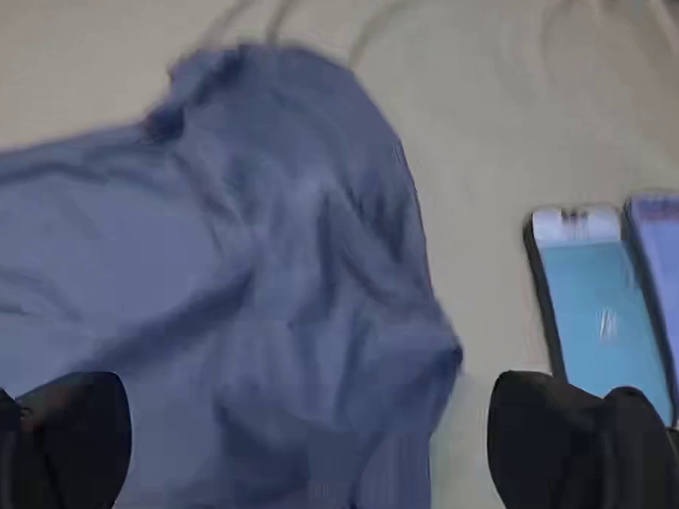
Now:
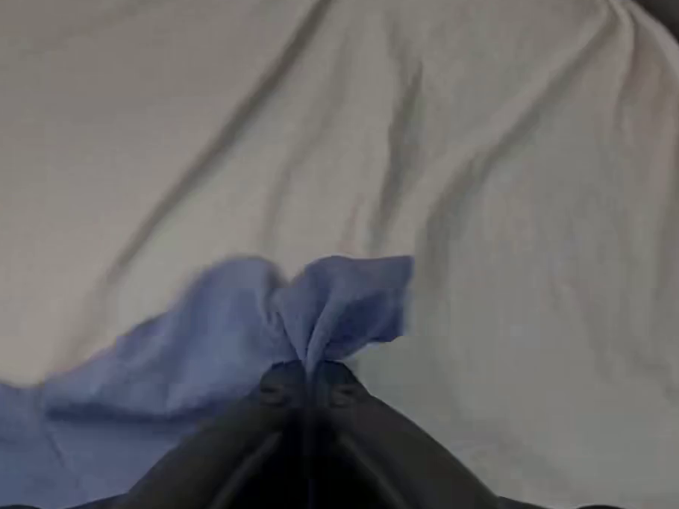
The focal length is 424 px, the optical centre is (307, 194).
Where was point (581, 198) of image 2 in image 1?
[487, 6]
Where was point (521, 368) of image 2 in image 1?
[447, 75]
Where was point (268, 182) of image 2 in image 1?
[280, 16]
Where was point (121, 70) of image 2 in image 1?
out of view
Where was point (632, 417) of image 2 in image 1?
[535, 101]
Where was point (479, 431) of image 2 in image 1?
[423, 102]
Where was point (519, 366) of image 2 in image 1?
[446, 75]
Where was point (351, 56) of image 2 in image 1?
out of view
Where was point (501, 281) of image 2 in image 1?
[430, 41]
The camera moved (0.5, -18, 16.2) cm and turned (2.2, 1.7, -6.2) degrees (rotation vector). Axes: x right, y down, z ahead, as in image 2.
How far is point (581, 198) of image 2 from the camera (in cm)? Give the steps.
Match in image 1: (487, 6)
Lens distortion: too large to triangulate
Depth: about 28.3 cm
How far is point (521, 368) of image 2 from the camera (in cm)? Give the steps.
Match in image 1: (447, 75)
Lens distortion: too large to triangulate
Depth: about 21.0 cm
